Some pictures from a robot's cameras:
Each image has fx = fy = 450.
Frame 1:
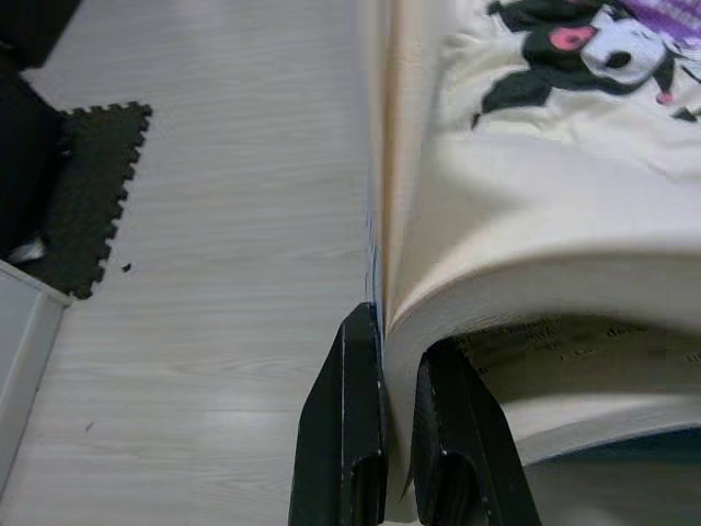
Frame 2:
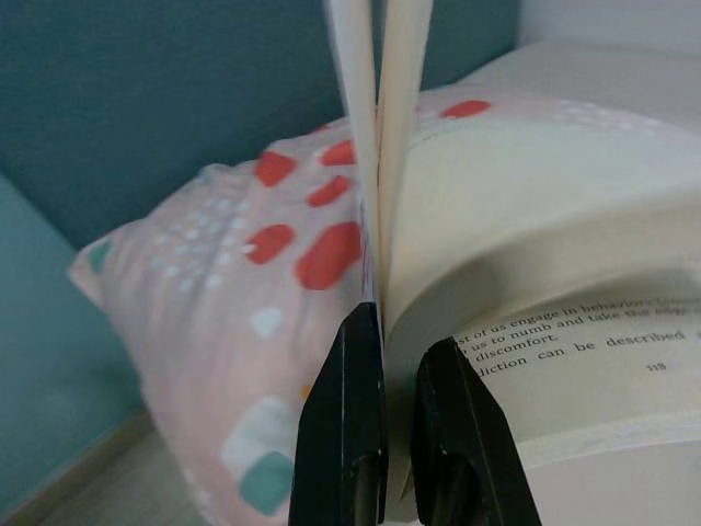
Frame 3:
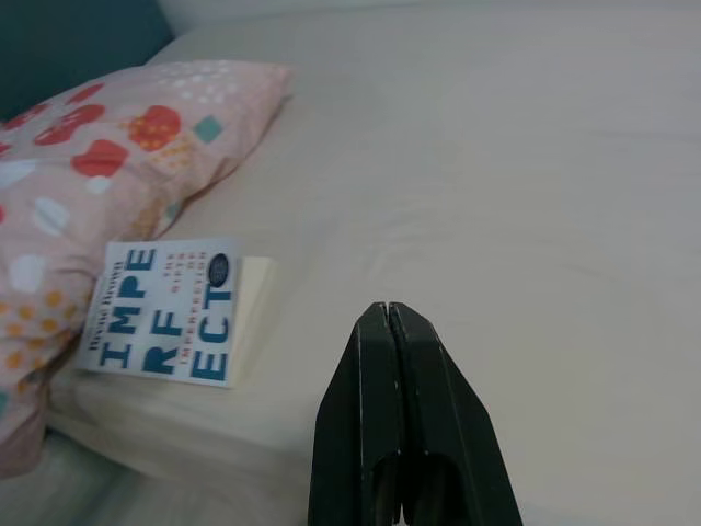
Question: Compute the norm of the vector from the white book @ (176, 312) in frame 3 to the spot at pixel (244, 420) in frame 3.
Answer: Somewhere around 5.6 inches.

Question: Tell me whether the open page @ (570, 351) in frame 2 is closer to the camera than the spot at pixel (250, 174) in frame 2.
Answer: yes

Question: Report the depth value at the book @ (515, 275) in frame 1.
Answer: Close to 3.0 inches.

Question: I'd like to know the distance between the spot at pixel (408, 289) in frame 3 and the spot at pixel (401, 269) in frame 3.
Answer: Around 1.0 inches.

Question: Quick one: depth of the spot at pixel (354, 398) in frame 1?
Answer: Roughly 2.8 inches from the viewpoint.

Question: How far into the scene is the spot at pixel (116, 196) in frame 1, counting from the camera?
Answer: 41.8 inches, roughly.

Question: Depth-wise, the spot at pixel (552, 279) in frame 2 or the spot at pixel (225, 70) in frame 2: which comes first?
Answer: The spot at pixel (552, 279) in frame 2 sits closer.

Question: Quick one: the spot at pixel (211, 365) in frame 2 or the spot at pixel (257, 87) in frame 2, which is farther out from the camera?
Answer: The spot at pixel (257, 87) in frame 2, it's more distant.

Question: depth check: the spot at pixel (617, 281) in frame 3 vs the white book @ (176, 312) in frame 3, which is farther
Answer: The white book @ (176, 312) in frame 3 is deeper.

